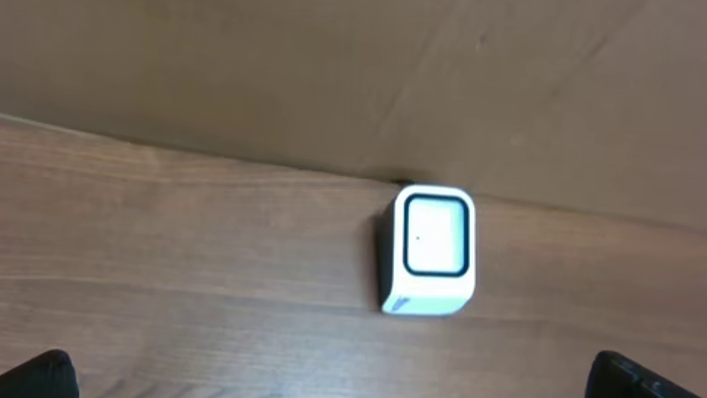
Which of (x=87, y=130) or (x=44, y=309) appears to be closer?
(x=44, y=309)

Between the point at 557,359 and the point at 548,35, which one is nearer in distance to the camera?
the point at 548,35

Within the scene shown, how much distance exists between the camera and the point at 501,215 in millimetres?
636

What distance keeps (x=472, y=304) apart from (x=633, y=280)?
0.780ft

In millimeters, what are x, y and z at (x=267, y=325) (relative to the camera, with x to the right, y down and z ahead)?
(-89, 130, 490)

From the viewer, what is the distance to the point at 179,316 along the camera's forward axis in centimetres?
47.0

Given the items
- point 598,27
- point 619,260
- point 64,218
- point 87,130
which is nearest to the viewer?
point 598,27

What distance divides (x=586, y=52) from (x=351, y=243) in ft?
0.984

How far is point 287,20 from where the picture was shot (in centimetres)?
41.5

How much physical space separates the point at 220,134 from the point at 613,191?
1.621ft

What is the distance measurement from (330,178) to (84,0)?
0.314 meters

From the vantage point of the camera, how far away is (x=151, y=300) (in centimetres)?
47.0

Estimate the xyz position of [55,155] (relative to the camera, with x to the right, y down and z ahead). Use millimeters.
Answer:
(-329, -48, 513)

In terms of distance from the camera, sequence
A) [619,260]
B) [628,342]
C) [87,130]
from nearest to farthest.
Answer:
1. [87,130]
2. [628,342]
3. [619,260]

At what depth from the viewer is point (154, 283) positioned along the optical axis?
1.569 ft

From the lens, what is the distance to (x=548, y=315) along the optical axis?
584 mm

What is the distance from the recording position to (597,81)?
0.466 m

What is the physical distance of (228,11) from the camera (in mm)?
409

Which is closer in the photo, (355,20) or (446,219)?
(355,20)

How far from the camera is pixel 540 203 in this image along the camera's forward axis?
66.2cm

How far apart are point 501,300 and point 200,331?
34.3 centimetres

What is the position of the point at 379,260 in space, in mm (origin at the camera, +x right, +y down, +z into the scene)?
(29, 70, 558)

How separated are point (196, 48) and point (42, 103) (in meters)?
0.225
